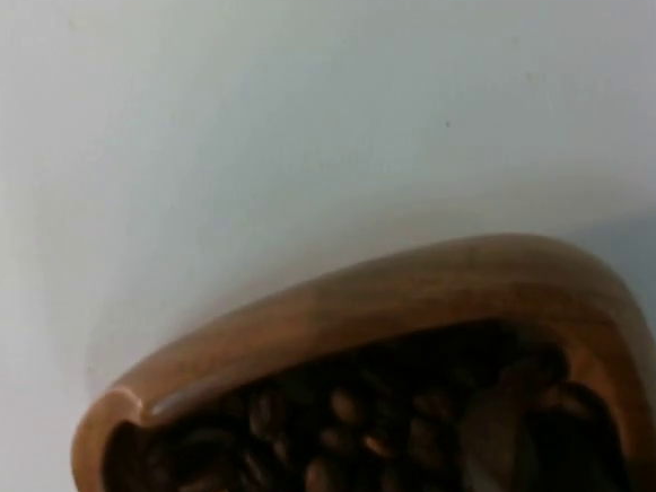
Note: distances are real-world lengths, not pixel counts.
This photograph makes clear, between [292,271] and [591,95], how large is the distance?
0.056 m

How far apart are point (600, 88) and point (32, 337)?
107 mm

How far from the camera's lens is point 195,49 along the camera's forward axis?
11.4 centimetres

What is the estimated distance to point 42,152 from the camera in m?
0.121

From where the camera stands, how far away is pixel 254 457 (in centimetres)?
10.8

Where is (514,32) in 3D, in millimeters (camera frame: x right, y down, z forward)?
(29, -33, 107)

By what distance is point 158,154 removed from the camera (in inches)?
4.67

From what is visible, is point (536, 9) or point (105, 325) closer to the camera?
point (536, 9)

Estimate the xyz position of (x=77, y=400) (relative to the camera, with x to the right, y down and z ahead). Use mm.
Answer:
(-47, 29, 130)

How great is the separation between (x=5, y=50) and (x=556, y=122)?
0.300ft

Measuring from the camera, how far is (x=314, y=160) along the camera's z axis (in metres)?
0.115

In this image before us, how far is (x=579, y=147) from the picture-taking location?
0.109m

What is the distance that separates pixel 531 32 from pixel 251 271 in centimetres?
6.0

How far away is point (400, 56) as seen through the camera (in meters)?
0.110

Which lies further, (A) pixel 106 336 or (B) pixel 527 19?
(A) pixel 106 336

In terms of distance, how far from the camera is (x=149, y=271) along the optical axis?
123 millimetres

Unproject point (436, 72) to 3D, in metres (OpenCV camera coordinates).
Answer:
(0.017, -0.027, 0.110)

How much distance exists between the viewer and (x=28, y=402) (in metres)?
0.132

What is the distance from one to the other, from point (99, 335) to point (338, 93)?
62 mm

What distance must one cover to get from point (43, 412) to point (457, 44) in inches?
3.94
